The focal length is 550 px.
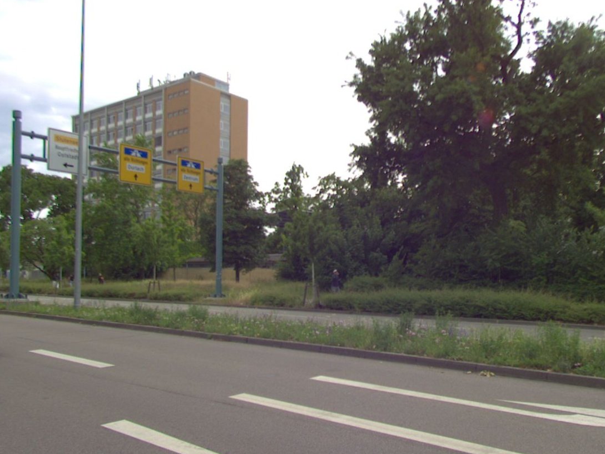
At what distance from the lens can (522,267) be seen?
25236 mm

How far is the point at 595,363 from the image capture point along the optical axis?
7.37 meters

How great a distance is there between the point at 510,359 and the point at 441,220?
81.1 feet

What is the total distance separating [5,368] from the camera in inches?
353

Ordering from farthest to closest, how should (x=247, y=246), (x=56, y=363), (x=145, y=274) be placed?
(x=145, y=274)
(x=247, y=246)
(x=56, y=363)

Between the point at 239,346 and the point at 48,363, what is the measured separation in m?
3.36

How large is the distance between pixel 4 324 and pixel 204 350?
31.6ft

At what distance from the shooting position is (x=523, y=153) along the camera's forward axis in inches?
1080

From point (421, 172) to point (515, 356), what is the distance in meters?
20.4

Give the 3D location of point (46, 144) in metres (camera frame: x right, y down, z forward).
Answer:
(-10.49, -3.26, 23.61)

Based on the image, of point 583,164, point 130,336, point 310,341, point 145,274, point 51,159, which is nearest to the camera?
point 310,341

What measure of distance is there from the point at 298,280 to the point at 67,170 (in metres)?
28.9

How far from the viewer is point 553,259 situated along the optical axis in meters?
24.2

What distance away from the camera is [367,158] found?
101 feet

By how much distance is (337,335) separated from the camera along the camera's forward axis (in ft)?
34.1

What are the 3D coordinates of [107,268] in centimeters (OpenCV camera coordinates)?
(-2361, 497, 6859)

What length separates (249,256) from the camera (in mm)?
46658

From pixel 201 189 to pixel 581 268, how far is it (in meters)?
19.0

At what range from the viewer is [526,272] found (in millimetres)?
25030

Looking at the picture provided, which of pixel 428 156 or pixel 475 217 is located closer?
pixel 428 156

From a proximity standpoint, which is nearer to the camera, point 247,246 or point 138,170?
point 138,170

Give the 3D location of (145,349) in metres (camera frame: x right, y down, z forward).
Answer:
(-3.01, 2.31, 10.74)
